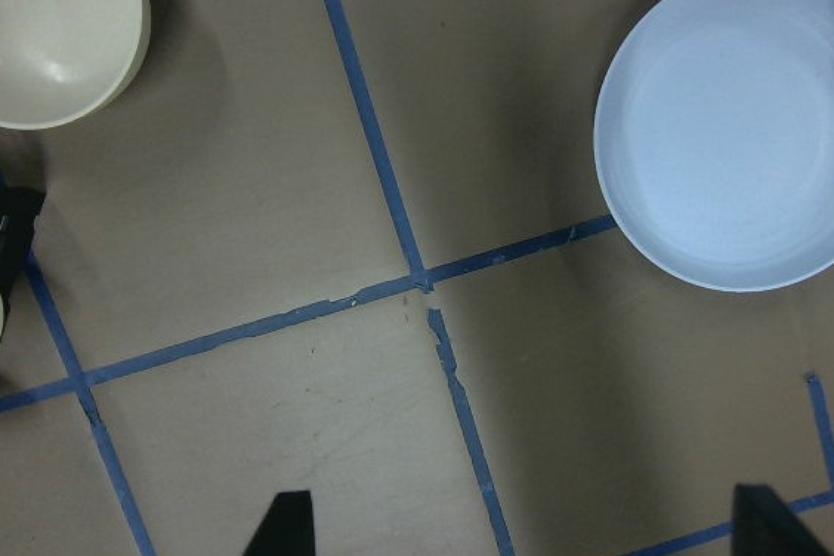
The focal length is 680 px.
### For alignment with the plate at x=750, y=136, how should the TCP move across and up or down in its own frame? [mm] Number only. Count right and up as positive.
(175, 106)

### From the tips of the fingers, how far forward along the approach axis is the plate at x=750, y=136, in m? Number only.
0.30

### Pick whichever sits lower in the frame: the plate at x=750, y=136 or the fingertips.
the fingertips

